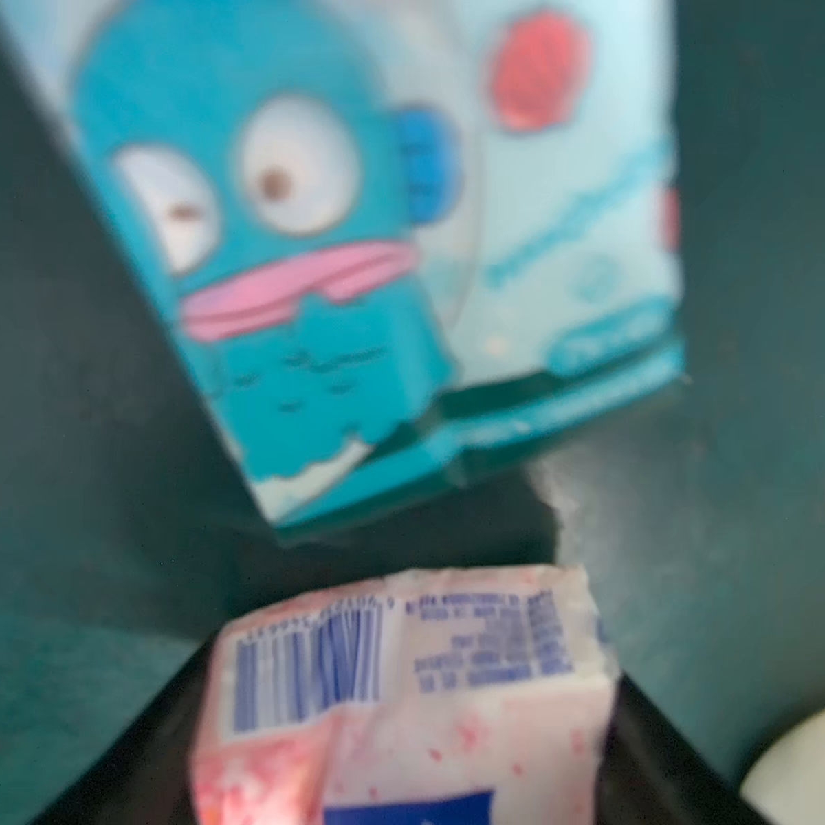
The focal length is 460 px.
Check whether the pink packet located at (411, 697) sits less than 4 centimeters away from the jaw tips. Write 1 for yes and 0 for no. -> 1
